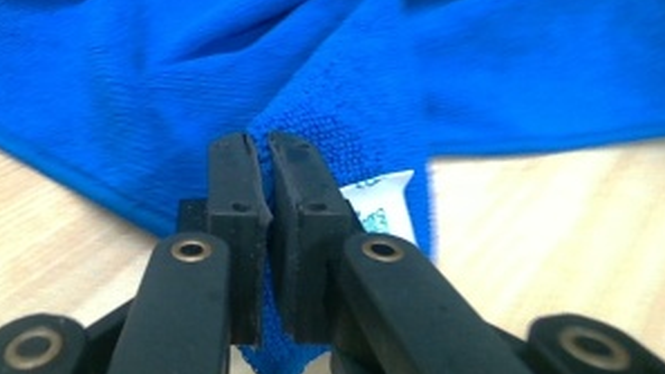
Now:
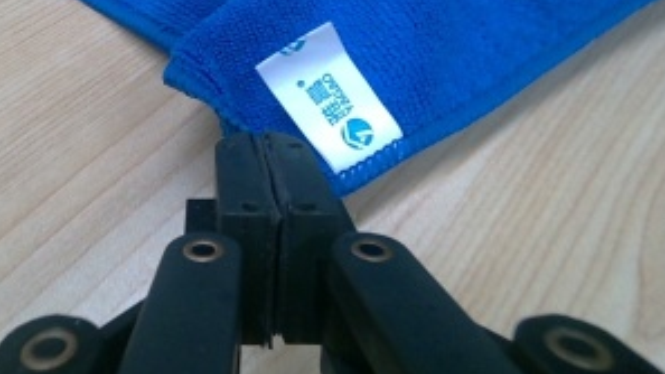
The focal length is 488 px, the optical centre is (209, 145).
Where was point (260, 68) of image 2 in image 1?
hidden
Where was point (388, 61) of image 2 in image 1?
hidden
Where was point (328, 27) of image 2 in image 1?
hidden
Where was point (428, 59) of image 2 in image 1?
hidden
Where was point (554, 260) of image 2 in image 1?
out of view
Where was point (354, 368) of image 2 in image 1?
on the gripper
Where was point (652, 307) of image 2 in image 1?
out of view
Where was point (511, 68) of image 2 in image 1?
hidden
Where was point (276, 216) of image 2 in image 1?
on the gripper
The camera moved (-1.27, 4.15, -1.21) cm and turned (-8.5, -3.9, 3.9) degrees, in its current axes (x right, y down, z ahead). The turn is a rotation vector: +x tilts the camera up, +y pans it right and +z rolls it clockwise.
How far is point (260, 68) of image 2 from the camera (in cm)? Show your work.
Same point in image 1: hidden, so can't triangulate
Depth by eye ≈ 13.5 cm
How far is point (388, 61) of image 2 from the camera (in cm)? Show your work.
Same point in image 1: hidden, so can't triangulate
Depth by eye ≈ 12.7 cm
